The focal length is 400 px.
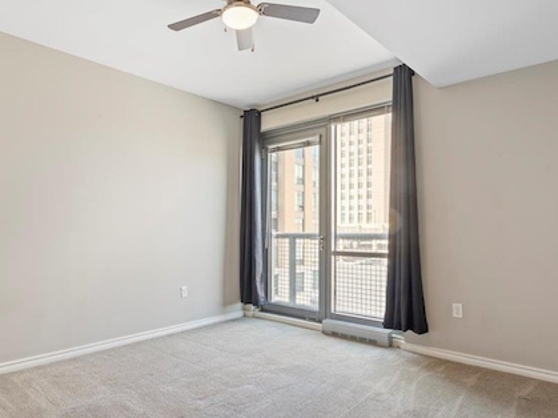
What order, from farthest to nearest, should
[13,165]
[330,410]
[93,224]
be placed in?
[93,224]
[13,165]
[330,410]

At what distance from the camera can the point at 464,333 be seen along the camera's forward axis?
3490mm

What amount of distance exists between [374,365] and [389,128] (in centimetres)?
219

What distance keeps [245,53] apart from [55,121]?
1.72 meters

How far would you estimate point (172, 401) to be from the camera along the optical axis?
2441 millimetres

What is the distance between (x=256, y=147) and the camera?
486cm

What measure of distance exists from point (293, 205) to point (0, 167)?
9.90 ft

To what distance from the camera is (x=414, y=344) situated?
3.70 meters

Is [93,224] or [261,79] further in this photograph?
[261,79]

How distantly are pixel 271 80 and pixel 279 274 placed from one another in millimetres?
2232

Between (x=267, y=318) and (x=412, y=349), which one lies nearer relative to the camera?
(x=412, y=349)

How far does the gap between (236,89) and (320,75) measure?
91cm

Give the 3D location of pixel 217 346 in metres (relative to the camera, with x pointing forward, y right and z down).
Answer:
(3.63, -0.58, 1.29)

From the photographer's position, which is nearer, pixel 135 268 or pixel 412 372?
pixel 412 372

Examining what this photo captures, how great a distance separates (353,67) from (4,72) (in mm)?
2990

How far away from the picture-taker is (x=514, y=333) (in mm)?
3272

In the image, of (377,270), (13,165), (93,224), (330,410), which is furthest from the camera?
(377,270)

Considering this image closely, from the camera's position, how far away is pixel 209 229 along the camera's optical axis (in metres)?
4.59

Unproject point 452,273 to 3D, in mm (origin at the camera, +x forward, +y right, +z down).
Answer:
(3575, 1444, 558)

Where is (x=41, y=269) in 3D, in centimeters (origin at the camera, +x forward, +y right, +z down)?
(306, -197, 50)

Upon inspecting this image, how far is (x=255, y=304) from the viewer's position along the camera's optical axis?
15.6ft

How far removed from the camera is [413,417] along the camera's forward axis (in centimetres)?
240

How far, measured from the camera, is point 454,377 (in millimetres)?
3089
